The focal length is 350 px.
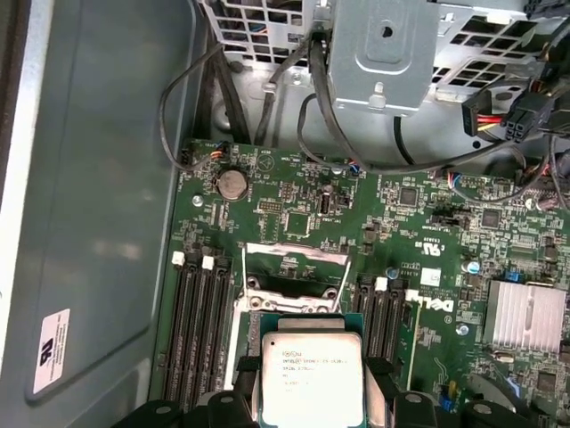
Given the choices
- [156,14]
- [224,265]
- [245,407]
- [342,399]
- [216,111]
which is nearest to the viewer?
[245,407]

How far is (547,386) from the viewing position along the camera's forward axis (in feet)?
0.785

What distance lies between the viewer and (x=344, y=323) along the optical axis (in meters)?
0.152

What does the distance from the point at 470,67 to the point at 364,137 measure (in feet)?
0.259

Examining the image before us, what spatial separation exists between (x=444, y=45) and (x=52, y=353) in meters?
0.251

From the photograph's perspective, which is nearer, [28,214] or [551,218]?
[28,214]

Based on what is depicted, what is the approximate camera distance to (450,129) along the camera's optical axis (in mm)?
257

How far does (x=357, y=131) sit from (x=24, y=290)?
21.6 centimetres

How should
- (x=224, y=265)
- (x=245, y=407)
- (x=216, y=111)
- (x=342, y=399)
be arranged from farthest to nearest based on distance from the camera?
(x=216, y=111) > (x=224, y=265) > (x=342, y=399) > (x=245, y=407)

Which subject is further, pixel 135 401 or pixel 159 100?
pixel 135 401

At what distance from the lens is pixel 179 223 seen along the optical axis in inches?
9.91

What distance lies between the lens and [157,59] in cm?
19.8

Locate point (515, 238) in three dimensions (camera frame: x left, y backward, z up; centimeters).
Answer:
(-16.0, -24.2, -1.4)

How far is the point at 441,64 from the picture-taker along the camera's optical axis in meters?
0.225

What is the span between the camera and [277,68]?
262mm

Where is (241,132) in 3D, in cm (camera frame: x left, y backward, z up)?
(3.2, -26.2, 6.4)

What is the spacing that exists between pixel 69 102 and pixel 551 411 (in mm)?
333

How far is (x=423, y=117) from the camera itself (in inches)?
10.05

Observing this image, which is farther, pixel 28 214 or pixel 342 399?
pixel 342 399

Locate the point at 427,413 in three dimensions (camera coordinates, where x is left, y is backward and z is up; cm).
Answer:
(-3.8, -9.3, -5.2)

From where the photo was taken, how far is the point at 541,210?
0.241m

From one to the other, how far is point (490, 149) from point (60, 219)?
0.241 meters

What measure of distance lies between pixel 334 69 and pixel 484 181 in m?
0.146
